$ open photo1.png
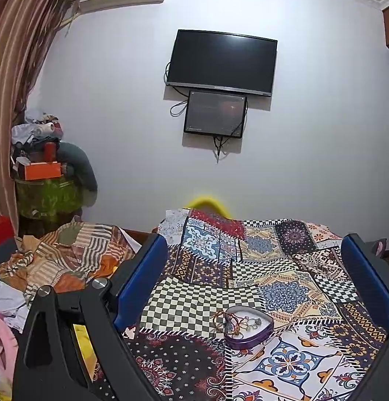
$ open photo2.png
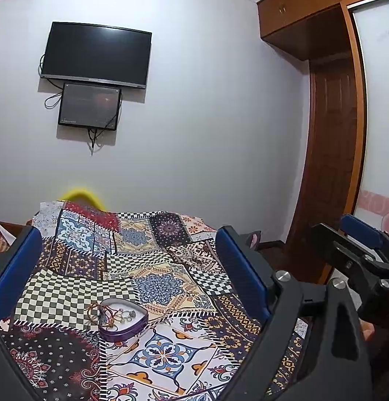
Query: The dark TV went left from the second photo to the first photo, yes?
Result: No.
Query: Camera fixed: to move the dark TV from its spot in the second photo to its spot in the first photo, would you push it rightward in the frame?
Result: Yes.
